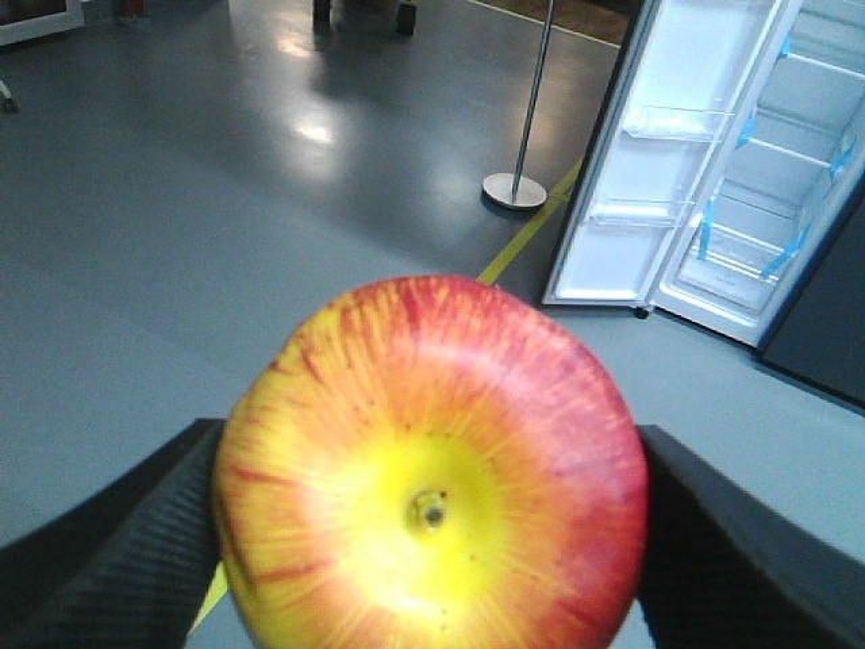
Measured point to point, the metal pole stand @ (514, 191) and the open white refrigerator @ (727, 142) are 39.2 inches apart.
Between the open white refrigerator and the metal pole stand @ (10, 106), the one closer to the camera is the open white refrigerator.
